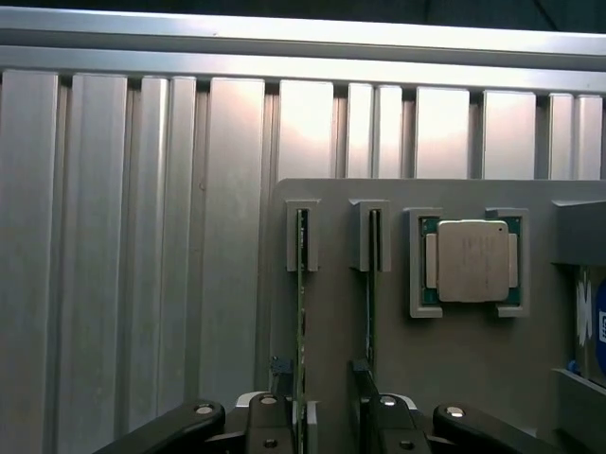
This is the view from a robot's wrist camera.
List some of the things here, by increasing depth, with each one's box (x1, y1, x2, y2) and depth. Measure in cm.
green RAM stick: [366, 210, 380, 372], 17.9 cm
gray plastic holder: [286, 200, 319, 271], 18.5 cm
gray plastic holder: [350, 200, 391, 272], 18.6 cm
blue round object: [595, 280, 606, 375], 18.6 cm
gray plastic holder: [554, 201, 606, 266], 19.2 cm
silver computer processor: [437, 220, 510, 303], 19.4 cm
gray plastic holder: [486, 208, 531, 318], 19.7 cm
gray plastic holder: [403, 208, 443, 318], 19.8 cm
blue round object: [566, 359, 580, 375], 20.5 cm

